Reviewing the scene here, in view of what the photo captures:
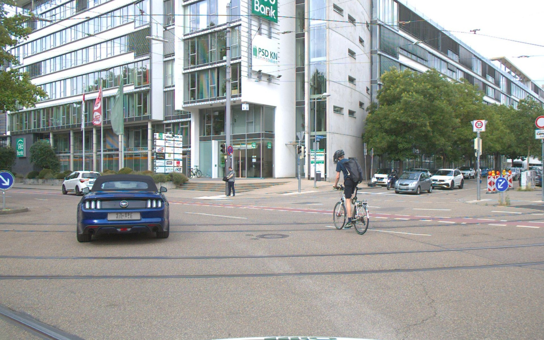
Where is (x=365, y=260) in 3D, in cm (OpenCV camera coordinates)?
(148, 149, 764)

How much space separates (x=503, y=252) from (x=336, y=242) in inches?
123

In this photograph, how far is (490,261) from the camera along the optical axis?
7593mm

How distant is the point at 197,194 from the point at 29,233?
19.4 metres

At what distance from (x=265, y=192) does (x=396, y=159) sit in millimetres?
19095

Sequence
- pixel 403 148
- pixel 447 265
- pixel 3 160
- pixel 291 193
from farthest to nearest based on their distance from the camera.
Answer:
pixel 3 160 > pixel 403 148 > pixel 291 193 > pixel 447 265

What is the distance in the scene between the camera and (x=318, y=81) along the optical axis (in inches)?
1682

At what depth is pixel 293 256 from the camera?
7944 millimetres

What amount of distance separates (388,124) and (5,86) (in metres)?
29.7

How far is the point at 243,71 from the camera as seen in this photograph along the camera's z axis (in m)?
39.3

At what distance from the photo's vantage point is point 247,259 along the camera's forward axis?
7.75 metres

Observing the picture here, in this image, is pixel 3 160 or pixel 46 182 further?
pixel 3 160

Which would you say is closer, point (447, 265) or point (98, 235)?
point (447, 265)

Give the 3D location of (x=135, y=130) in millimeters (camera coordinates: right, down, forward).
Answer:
(-16615, -4159, 53688)

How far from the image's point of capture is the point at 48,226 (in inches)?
503

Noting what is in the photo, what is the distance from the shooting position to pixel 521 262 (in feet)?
24.4

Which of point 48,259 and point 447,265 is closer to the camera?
point 447,265

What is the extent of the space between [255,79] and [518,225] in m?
30.4

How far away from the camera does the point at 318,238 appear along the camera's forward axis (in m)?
10.2

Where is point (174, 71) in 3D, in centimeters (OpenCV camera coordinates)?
(-993, -892, 4481)

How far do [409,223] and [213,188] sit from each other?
2200cm

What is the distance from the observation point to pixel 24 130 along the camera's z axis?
67.3 metres

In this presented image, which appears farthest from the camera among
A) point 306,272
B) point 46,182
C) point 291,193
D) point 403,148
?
point 46,182
